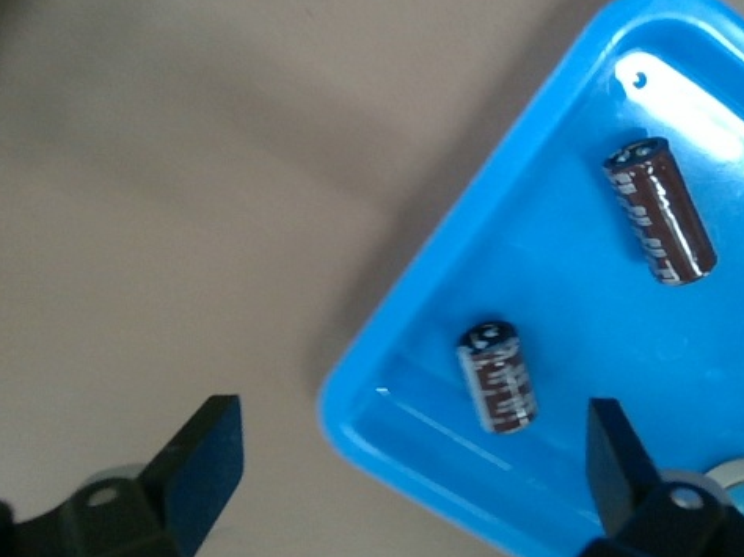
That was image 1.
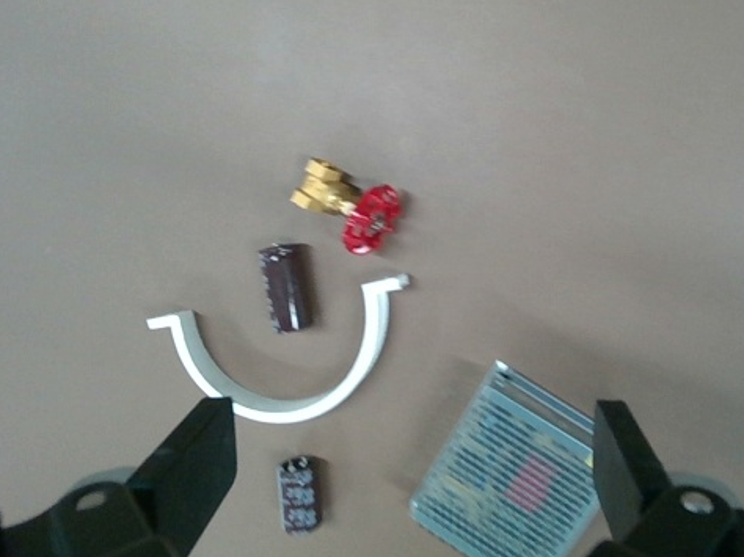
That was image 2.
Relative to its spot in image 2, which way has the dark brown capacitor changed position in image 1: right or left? right
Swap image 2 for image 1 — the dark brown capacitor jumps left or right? right
